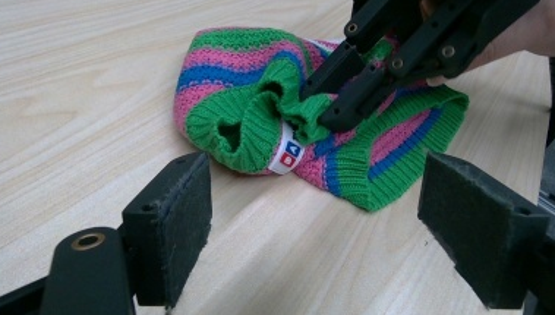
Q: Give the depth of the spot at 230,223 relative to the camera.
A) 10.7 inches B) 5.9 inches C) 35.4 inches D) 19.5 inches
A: B
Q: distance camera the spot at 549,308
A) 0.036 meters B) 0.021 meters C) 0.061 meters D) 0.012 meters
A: C
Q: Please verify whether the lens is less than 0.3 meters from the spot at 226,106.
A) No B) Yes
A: B
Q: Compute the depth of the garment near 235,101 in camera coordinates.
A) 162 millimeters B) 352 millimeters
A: A
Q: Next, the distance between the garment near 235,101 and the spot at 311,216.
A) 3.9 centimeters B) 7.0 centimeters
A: B
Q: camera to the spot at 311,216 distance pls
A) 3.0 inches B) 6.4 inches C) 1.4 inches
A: B
